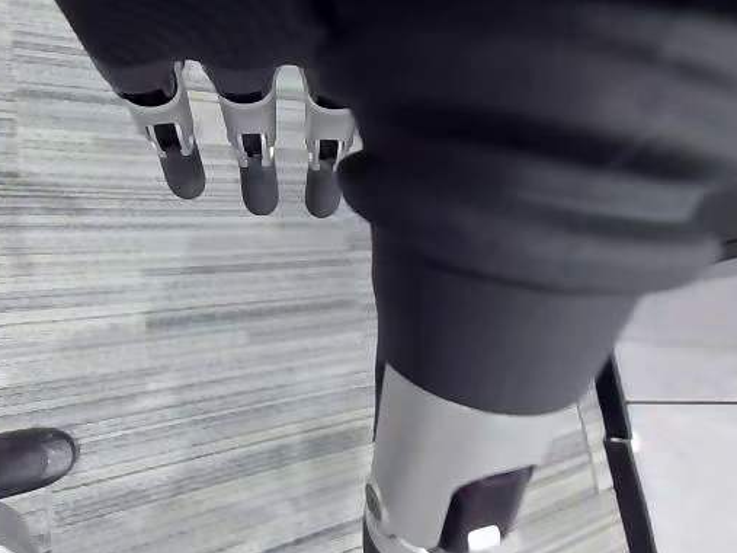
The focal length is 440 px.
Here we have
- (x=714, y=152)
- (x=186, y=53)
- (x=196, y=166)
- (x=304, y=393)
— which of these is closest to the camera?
(x=714, y=152)

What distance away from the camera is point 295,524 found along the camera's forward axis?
61.7cm

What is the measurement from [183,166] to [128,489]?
0.526 metres

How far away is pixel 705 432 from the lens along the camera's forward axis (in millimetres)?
838

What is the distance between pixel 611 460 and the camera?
0.974 meters

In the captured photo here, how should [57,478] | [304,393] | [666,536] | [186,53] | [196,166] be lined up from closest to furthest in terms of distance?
[186,53]
[196,166]
[57,478]
[304,393]
[666,536]

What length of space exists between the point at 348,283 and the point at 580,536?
2.180 feet

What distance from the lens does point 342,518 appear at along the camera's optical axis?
0.650 m

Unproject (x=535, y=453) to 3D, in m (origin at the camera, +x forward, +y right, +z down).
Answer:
(0.082, 0.030, 0.032)

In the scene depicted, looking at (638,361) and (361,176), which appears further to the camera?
(638,361)

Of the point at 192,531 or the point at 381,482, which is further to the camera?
the point at 192,531

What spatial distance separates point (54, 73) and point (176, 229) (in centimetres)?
26.6

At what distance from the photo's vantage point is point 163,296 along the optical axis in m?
0.592

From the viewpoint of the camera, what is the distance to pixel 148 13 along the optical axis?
70 mm

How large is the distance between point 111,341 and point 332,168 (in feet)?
1.697

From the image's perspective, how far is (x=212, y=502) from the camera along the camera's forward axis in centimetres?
57.2

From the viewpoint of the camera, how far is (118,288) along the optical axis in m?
0.568

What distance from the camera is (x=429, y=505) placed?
0.083m

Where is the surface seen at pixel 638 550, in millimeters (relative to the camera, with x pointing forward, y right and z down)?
(943, 547, 558)

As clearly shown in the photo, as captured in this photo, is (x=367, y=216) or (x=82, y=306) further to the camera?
(x=82, y=306)

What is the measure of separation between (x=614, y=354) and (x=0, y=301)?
42.13 inches

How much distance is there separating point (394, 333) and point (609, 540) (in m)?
1.095

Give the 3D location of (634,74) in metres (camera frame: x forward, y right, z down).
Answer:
(0.048, 0.028, -0.021)
